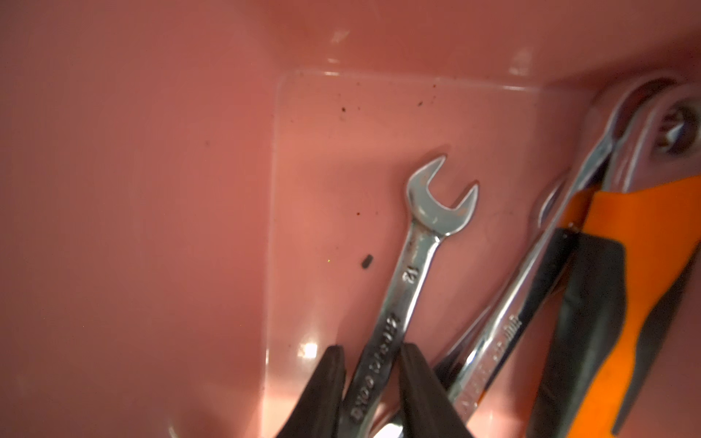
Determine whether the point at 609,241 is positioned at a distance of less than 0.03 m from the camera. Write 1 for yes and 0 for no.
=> 0
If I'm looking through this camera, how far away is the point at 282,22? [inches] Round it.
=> 3 in, roughly.
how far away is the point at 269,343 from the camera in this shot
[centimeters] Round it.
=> 10 cm, roughly.
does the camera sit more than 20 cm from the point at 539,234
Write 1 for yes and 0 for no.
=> 0
